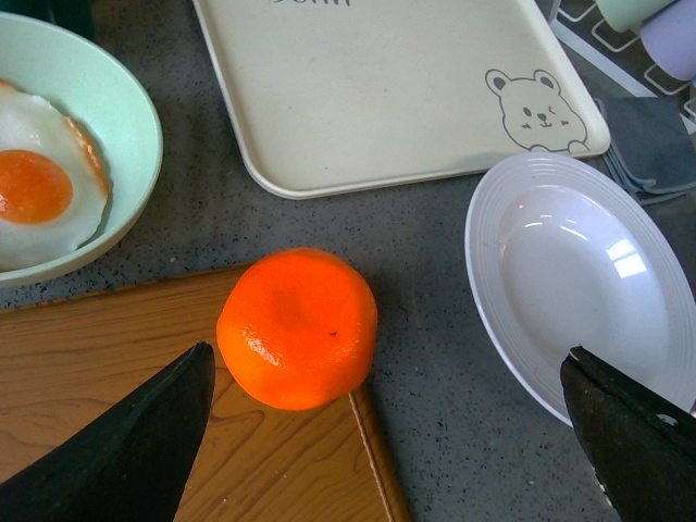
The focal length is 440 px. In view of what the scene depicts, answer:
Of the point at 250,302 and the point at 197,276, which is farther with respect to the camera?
the point at 197,276

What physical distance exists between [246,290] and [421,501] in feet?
0.51

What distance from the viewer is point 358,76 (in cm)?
34.8

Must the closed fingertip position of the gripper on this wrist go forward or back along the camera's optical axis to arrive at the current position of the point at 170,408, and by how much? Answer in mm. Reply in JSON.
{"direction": "back", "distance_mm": 23}

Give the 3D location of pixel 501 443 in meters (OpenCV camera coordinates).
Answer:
(0.096, 0.110, 0.270)

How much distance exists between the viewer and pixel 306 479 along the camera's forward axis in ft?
0.71

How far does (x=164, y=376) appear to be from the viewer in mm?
85

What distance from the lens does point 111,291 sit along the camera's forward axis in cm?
21.7

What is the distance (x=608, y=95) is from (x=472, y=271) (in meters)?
0.36

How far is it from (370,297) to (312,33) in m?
0.26

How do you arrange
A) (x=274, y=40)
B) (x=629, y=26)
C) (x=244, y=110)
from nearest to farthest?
(x=244, y=110) < (x=274, y=40) < (x=629, y=26)

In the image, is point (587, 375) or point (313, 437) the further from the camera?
point (313, 437)

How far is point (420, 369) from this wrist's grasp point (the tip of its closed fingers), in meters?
0.18

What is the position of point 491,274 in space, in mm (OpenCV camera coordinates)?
(92, 5, 280)

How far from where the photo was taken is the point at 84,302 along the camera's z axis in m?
0.21

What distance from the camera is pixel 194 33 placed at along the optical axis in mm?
307

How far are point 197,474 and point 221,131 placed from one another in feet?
0.67

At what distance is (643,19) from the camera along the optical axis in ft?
1.43

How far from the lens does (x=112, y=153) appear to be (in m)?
0.24

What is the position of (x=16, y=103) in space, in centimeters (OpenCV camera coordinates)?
(-16.7, -8.3, 21.7)

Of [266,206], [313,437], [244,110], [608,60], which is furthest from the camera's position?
[608,60]

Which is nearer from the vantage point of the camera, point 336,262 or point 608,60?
point 336,262

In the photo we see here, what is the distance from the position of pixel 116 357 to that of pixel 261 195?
0.416 ft

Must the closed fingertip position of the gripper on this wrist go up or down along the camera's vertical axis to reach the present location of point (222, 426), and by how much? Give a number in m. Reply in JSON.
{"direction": "down", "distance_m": 0.056}

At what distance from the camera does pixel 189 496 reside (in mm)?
195

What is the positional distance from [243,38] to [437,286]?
0.759ft

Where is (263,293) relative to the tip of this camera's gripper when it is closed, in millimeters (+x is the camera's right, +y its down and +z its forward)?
(-44, -11, 83)
